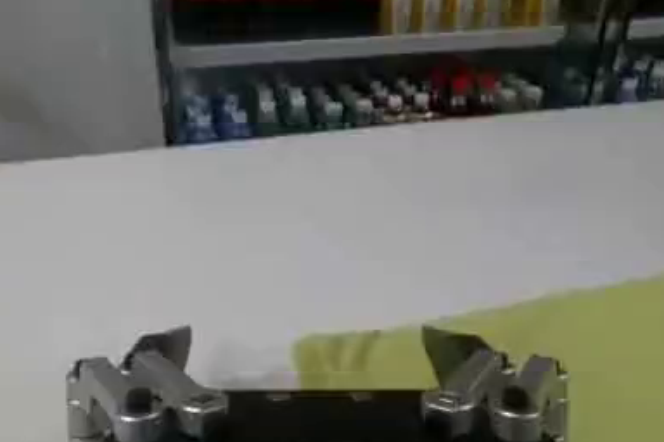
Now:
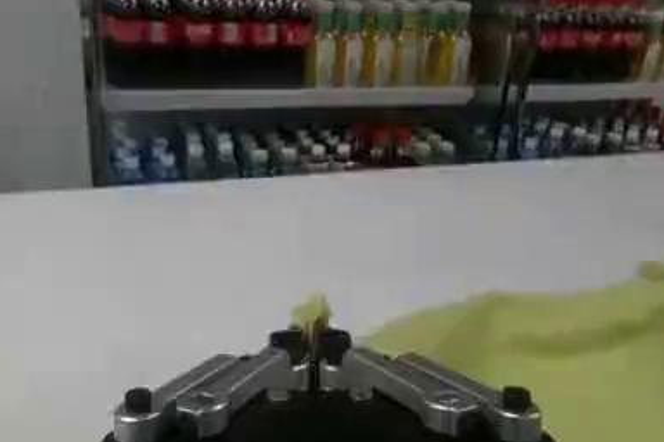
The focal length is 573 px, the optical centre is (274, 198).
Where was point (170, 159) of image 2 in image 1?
[242, 116]
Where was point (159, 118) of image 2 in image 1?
[232, 74]
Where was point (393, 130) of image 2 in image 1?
[475, 77]
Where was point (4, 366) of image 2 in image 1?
[105, 342]
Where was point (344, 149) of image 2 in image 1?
[422, 99]
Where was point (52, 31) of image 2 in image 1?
out of view
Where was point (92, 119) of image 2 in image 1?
[162, 79]
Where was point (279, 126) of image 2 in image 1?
[354, 78]
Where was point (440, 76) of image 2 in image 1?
[528, 15]
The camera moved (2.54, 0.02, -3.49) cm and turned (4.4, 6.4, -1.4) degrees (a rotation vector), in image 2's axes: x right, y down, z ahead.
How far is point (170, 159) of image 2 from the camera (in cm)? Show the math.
Match in image 1: (242, 116)
Lens distortion: small
Without the rotation = (242, 116) rotated by (-4.4, -6.4, 1.4) degrees = (179, 158)
Disparity in x = 179 − 170 = 9 px, too small to triangulate
Depth by eye ≈ 126.5 cm
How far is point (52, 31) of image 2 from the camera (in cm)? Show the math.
Match in image 1: out of view, so can't triangulate
Depth by eye ≈ 158.9 cm
